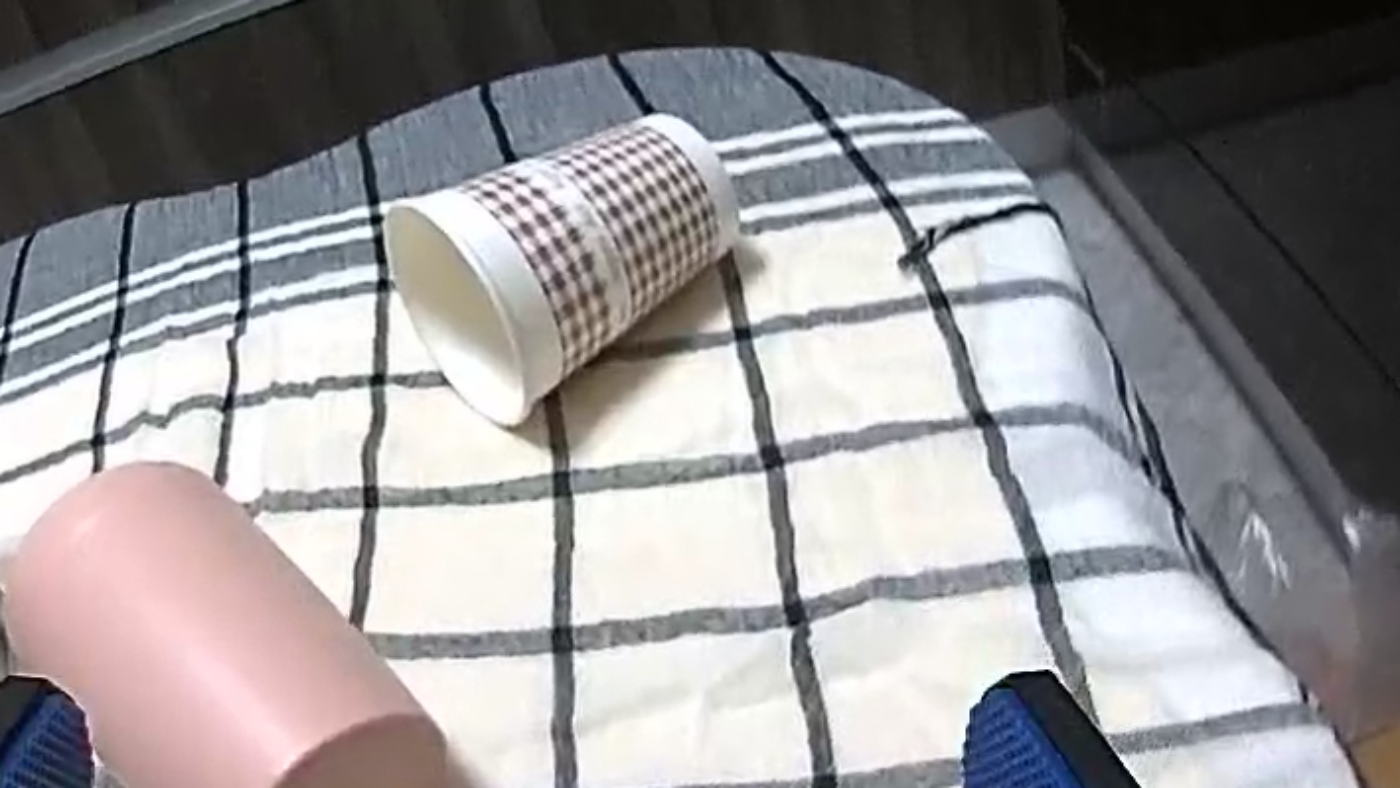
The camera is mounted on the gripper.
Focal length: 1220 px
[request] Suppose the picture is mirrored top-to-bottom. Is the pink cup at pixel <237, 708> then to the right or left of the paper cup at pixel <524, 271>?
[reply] left
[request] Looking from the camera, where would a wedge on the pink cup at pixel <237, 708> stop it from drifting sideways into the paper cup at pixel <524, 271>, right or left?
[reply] right
